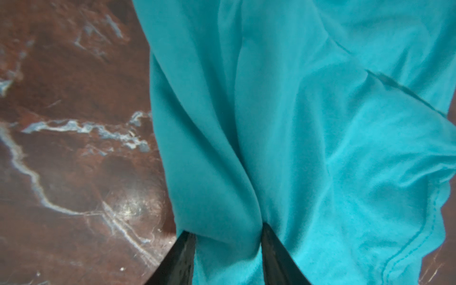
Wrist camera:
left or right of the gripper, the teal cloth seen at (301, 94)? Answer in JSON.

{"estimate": "right"}

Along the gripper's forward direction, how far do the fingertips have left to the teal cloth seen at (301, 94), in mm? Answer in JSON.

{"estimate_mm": 26}

